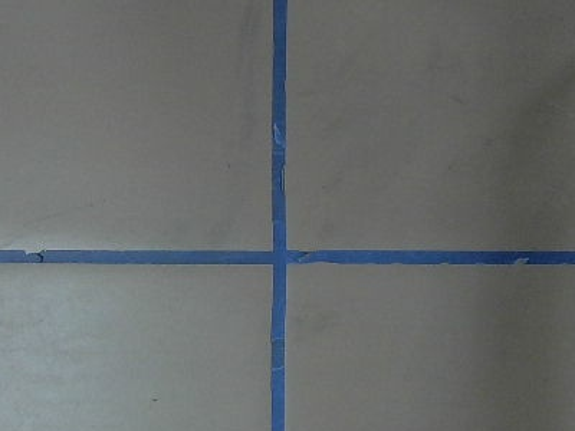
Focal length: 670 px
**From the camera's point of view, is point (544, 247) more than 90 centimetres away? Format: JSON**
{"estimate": false}

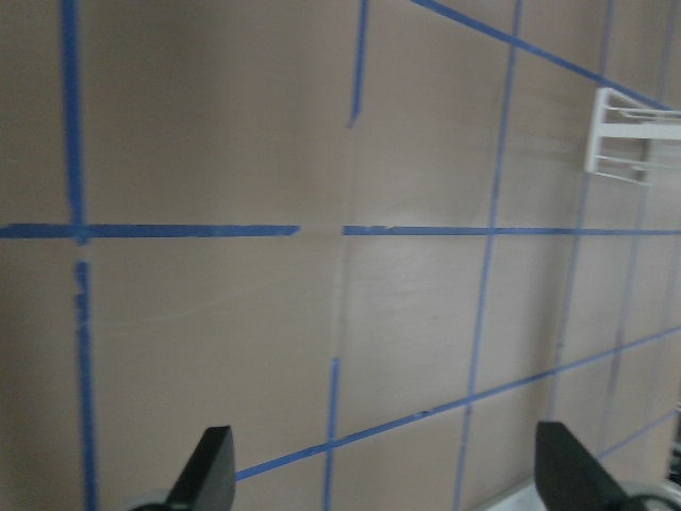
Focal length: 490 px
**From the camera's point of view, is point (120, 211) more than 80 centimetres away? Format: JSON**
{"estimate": false}

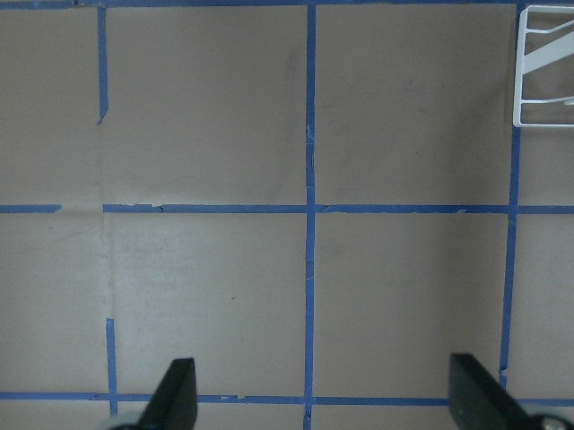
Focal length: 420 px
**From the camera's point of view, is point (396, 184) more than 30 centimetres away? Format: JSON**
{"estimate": true}

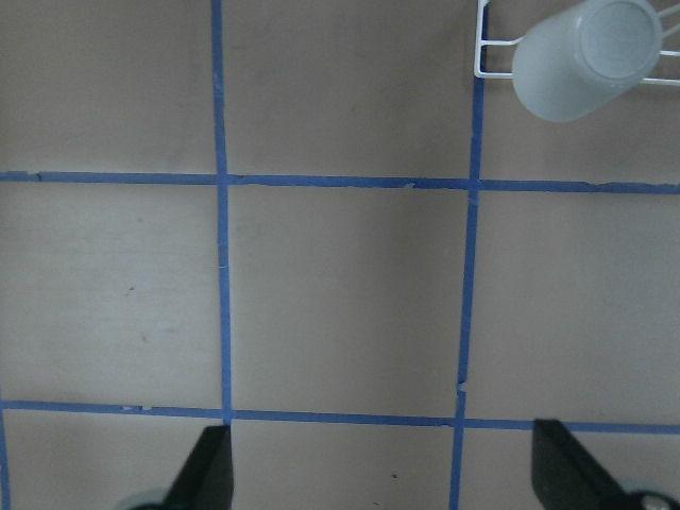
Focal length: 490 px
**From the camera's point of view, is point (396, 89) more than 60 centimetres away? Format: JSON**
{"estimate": false}

